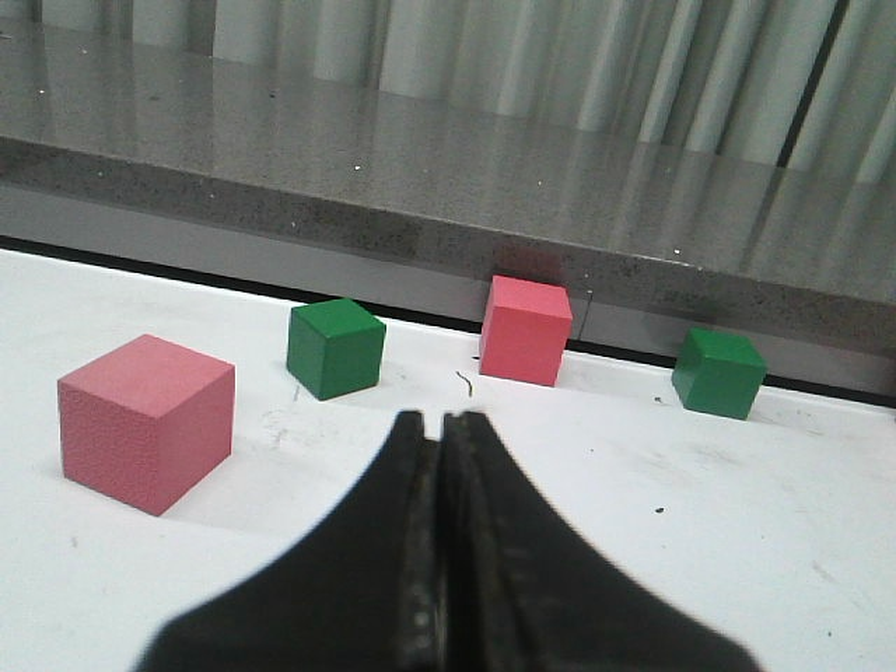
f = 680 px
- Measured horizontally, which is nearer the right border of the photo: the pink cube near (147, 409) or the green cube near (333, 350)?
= the green cube
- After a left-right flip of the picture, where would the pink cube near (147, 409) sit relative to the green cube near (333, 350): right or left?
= right
